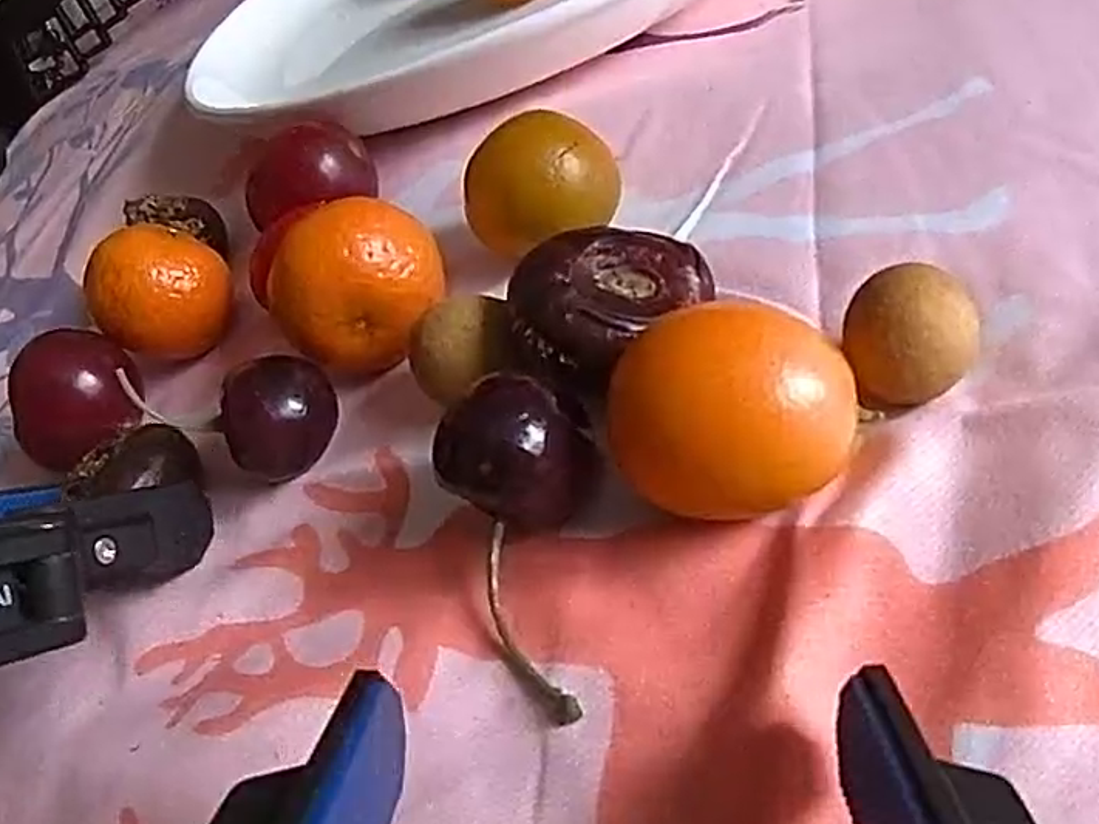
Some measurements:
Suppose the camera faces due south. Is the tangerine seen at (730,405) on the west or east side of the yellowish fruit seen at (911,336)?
east
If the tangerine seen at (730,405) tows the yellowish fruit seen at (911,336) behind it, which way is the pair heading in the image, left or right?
left
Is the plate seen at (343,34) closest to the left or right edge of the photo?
left
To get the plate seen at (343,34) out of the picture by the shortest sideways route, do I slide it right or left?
left
